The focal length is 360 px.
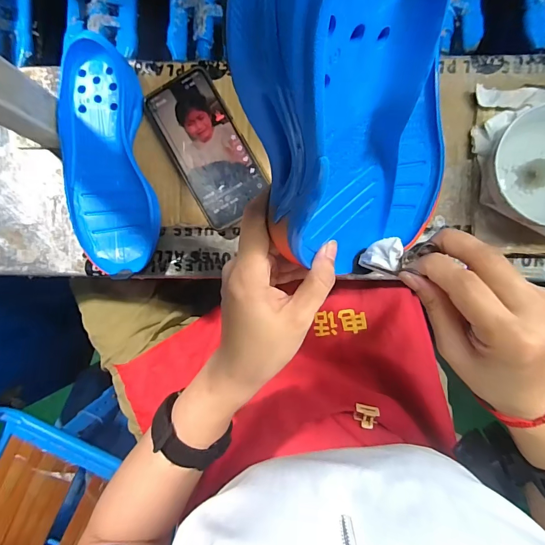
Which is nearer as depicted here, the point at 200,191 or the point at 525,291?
the point at 525,291

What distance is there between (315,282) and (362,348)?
24.3 centimetres

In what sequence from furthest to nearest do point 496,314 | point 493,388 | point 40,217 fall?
point 40,217, point 493,388, point 496,314

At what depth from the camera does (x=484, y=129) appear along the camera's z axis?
14.30 inches

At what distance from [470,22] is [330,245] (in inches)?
14.94

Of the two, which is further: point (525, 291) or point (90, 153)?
point (90, 153)

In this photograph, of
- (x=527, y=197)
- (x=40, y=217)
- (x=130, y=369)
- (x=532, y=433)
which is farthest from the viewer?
(x=130, y=369)

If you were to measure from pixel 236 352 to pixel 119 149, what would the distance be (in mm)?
263

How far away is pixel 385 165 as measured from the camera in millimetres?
226

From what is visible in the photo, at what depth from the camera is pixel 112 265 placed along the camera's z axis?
385mm

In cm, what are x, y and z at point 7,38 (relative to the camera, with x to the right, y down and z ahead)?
(-34.3, -30.3, 46.7)

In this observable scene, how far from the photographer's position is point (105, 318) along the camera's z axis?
0.504 meters

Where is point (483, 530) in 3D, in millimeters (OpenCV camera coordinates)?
(121, 149, 208)

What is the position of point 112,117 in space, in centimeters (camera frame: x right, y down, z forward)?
(-16.8, -16.2, 37.7)

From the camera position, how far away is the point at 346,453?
25.4cm

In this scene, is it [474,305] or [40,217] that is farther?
[40,217]

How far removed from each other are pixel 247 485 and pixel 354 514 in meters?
0.071

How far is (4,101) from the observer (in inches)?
11.86

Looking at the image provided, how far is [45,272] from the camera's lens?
417mm

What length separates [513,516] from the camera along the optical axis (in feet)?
0.715

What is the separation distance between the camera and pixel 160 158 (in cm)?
39.6

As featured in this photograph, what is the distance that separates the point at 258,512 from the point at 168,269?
260 mm

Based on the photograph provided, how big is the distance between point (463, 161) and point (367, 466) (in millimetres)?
316
